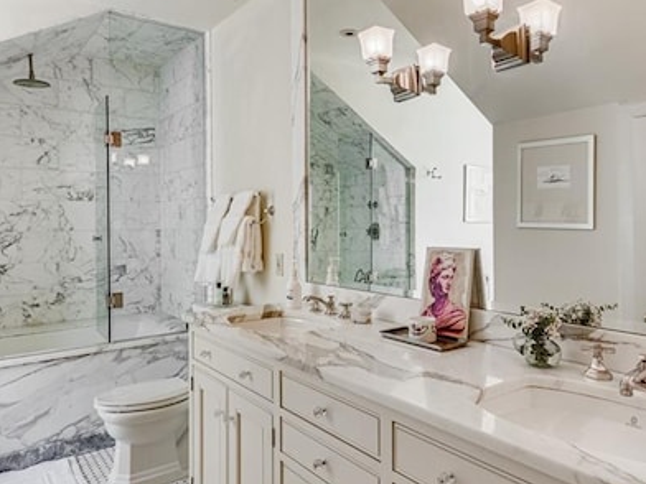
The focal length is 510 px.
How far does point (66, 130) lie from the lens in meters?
3.97

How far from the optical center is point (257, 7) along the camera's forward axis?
270 cm

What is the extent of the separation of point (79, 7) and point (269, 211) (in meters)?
1.60

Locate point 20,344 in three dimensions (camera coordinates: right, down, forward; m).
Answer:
(-2.09, 0.71, 3.66)

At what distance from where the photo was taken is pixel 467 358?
1.46 meters

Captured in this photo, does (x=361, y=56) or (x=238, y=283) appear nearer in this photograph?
(x=361, y=56)

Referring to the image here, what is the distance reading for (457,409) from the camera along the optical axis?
1.06m

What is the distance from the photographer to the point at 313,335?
72.7 inches

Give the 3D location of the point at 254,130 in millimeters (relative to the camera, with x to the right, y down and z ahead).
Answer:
(-371, -611, 2777)

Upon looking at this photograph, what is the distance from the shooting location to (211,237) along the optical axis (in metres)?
2.87

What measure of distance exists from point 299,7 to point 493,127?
4.02ft

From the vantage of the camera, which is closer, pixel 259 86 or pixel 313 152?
pixel 313 152

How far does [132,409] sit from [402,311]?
143 centimetres

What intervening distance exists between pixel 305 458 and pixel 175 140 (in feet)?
9.57

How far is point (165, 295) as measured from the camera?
4074mm

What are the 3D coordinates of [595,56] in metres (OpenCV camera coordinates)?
(0.73, -0.50, 1.33)

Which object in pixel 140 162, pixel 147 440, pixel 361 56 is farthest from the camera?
pixel 140 162

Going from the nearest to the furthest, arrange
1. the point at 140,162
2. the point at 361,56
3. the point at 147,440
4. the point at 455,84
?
the point at 455,84
the point at 361,56
the point at 147,440
the point at 140,162

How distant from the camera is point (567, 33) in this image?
1377 mm

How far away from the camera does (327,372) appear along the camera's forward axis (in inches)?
53.3

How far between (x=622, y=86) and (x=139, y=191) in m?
3.54

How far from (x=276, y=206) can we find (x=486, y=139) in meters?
1.25

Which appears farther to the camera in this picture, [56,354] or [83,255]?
[83,255]
